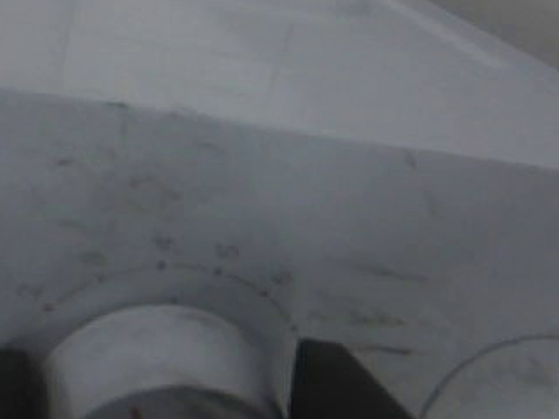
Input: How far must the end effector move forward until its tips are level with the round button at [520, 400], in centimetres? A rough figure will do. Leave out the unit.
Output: 2
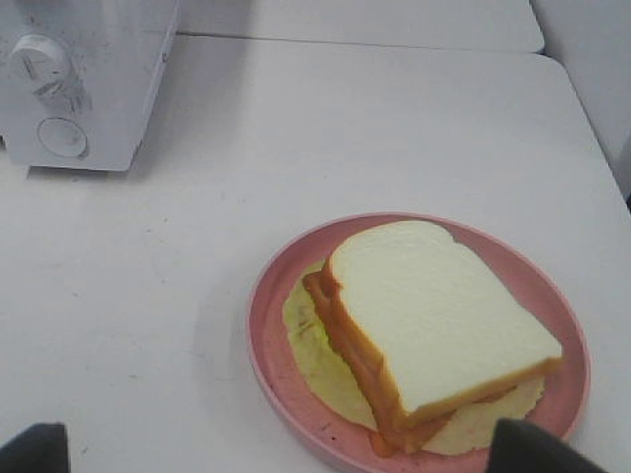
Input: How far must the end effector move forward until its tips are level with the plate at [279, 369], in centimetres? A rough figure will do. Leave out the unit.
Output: 26
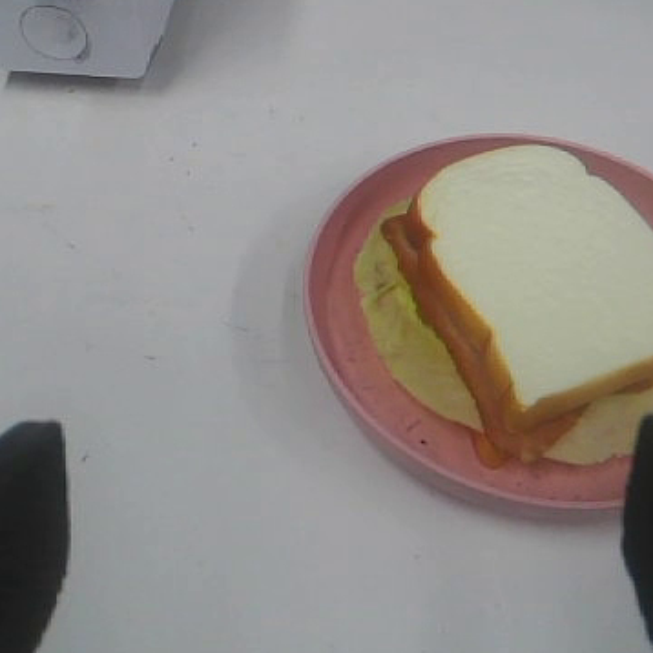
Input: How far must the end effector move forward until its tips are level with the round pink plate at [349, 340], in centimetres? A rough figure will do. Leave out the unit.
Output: 27
